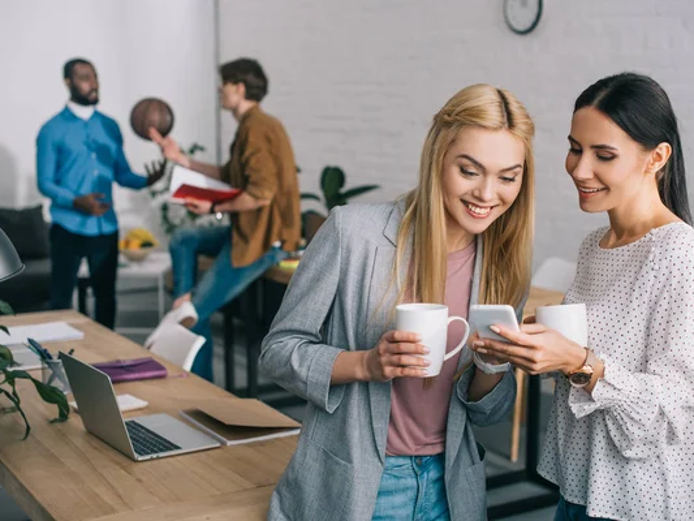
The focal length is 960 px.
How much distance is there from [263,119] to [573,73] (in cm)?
144

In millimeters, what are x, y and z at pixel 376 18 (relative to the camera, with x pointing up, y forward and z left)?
(1457, 5810, -181)

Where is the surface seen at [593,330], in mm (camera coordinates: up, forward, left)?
(-109, 1497, -384)

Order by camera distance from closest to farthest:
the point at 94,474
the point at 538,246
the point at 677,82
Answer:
1. the point at 94,474
2. the point at 677,82
3. the point at 538,246

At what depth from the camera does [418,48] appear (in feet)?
17.9

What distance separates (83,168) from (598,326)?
408 centimetres

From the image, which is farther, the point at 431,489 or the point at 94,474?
the point at 94,474

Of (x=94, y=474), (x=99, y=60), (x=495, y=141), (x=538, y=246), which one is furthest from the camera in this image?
(x=99, y=60)

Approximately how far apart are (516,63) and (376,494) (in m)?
3.59

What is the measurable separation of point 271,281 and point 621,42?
2.02 m

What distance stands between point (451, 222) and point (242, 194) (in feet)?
9.30

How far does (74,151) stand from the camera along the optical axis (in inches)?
200

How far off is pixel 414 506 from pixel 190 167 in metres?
3.27

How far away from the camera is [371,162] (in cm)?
588

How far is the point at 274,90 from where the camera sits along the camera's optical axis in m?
6.87

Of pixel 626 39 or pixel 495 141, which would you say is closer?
pixel 495 141

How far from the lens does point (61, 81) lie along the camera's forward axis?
689cm

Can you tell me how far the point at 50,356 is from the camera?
2.50 m

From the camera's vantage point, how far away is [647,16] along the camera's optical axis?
4040mm

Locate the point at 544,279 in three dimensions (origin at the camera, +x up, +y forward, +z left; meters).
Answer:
(-0.08, 4.05, -0.83)

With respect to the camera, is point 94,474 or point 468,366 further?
point 94,474

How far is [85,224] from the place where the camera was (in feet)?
16.5

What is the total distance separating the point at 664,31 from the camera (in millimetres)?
3971
